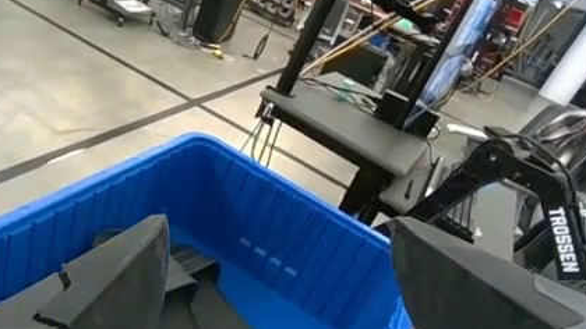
Measured from the camera, pixel (438,241) is 9.2 centimetres away.
Relative to the camera, pixel (208,14) sits at a depth of 450.0 centimetres.
The camera depth at pixel (532,187) is 71.2 centimetres.
Ranking pixel (289,201) and pixel (514,209) by depth, the farther comes out as pixel (514,209).
The picture puts pixel (413,17) at a depth of 133.9 centimetres.
Pixel (225,173) appears at a camera distance of 79.0 centimetres.
